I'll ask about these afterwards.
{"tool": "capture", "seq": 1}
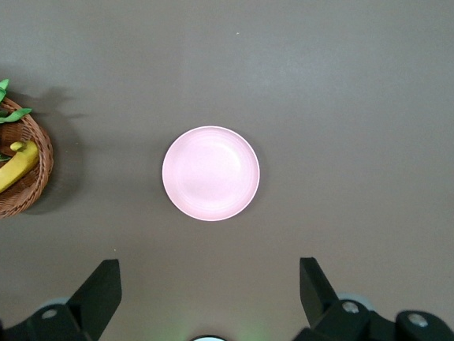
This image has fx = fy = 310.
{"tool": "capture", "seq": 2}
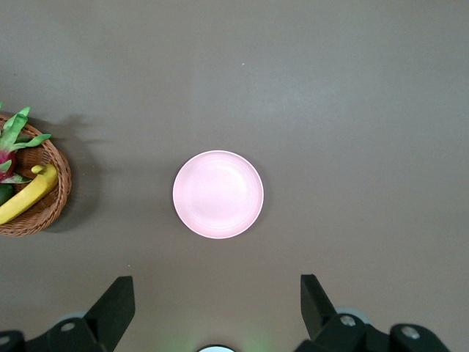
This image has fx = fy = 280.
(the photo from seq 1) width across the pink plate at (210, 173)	20 centimeters.
